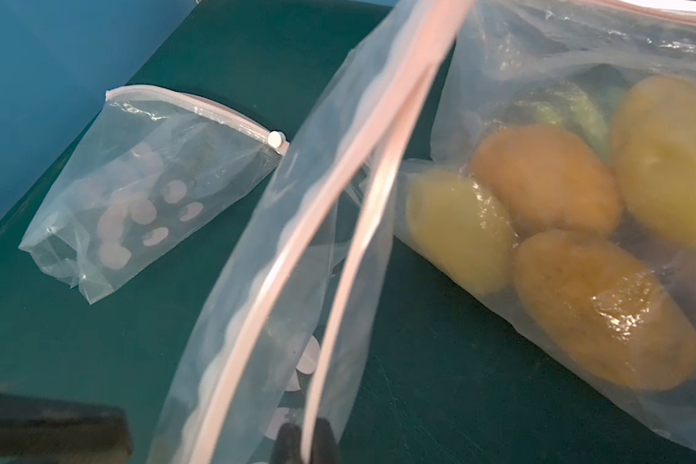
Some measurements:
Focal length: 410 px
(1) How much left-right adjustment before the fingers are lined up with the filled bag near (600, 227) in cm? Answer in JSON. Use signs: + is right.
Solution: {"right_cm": 16.5}
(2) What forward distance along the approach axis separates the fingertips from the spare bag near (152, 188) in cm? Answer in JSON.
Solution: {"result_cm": 30.1}
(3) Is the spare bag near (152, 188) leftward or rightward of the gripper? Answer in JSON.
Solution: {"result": "left"}
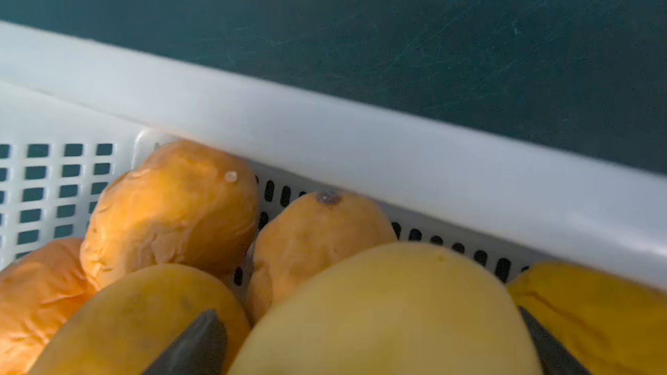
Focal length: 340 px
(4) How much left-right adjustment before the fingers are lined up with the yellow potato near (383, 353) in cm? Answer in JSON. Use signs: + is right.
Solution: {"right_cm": 0.5}
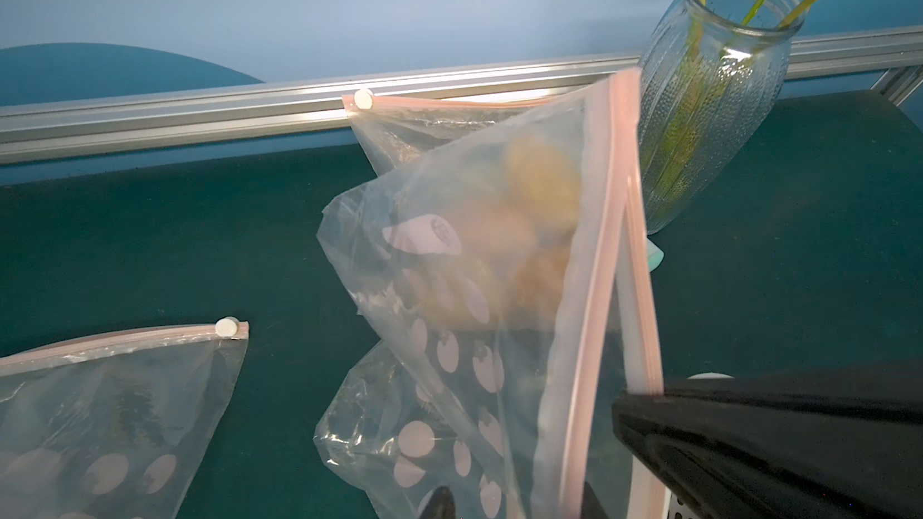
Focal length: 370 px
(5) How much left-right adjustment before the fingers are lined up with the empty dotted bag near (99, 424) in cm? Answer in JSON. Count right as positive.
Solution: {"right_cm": -28.6}
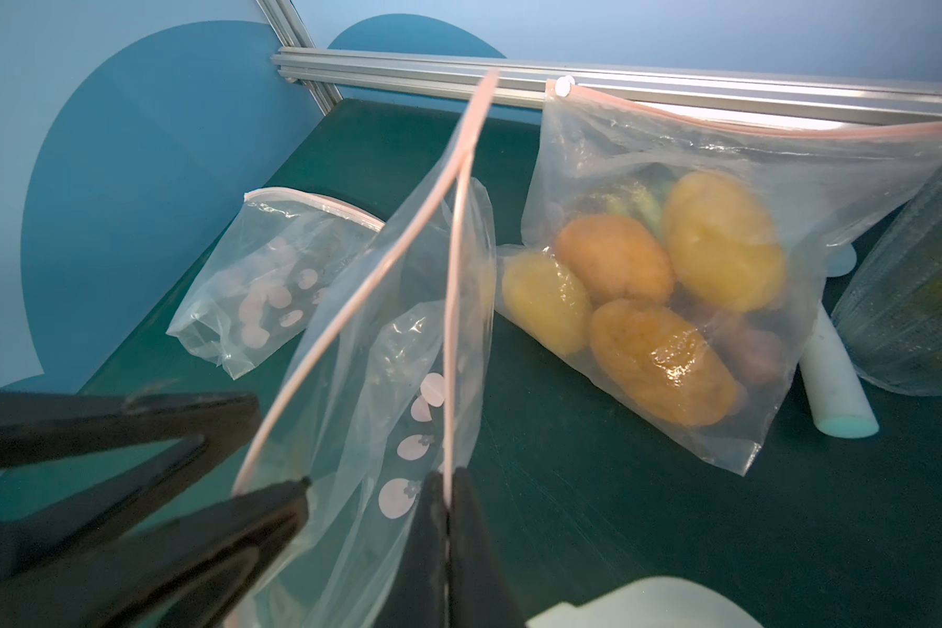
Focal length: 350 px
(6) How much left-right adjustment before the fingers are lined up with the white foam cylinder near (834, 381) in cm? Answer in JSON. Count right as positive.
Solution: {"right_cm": 24.0}
